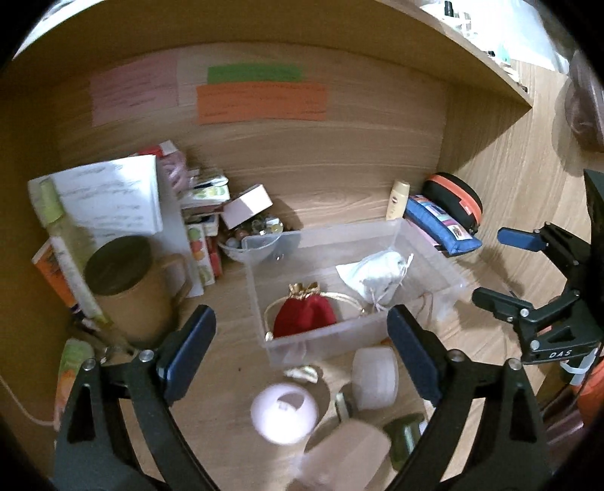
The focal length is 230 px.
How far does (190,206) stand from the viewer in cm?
24.4

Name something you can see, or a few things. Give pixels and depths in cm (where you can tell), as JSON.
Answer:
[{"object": "white jar", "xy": [376, 372], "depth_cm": 16.7}, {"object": "white drawstring pouch", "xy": [381, 272], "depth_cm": 28.3}, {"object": "clear plastic bin", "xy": [327, 341]}, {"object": "lidded brown mug", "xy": [128, 287], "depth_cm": 16.8}, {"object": "pink round jar", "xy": [284, 412], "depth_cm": 15.3}, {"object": "yellow tube", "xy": [396, 195], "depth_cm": 44.7}]

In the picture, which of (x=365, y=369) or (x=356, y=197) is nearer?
(x=365, y=369)

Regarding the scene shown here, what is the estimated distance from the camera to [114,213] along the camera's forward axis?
0.532ft

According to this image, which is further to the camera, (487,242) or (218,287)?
(487,242)

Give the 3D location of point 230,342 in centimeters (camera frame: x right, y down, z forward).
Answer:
(-8.4, 11.6, 25.0)

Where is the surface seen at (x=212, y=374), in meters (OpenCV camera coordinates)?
(-0.097, 0.142, 0.212)

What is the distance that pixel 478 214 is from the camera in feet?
1.20

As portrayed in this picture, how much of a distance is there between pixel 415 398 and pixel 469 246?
31.5 centimetres

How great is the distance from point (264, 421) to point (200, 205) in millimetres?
232

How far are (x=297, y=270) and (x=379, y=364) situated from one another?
0.683 ft

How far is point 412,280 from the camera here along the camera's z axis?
1.111 feet

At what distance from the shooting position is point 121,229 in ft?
0.56

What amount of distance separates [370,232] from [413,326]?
27.8 cm

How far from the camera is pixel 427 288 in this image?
0.31 metres

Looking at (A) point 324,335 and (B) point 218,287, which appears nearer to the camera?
(A) point 324,335

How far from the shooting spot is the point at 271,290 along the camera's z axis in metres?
0.32

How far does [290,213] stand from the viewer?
0.43m
